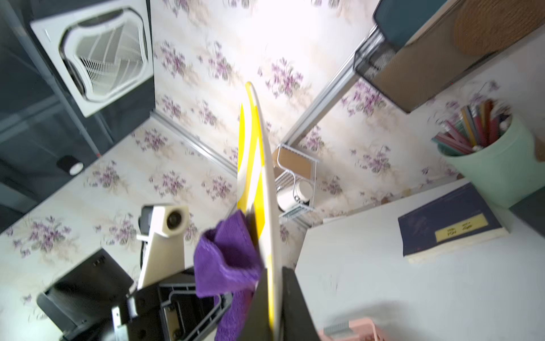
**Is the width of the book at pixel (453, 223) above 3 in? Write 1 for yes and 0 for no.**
1

